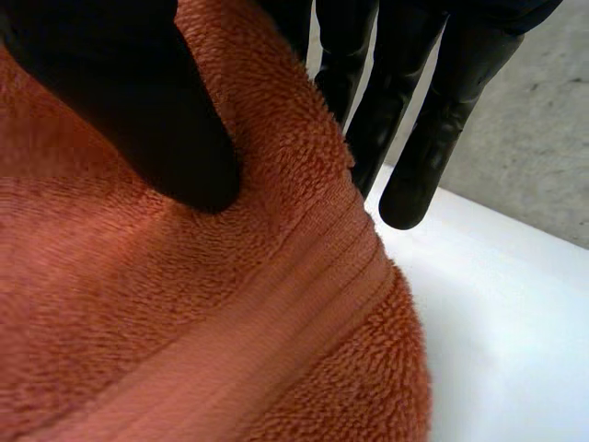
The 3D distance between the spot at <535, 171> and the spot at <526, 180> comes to 1.3 cm.
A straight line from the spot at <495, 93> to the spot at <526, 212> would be 15.4 cm long.
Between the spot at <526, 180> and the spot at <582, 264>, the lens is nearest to the spot at <582, 264>.
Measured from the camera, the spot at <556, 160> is 42.0 cm away.
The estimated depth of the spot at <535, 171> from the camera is 43.5 cm.
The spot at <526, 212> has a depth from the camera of 44.6 cm.
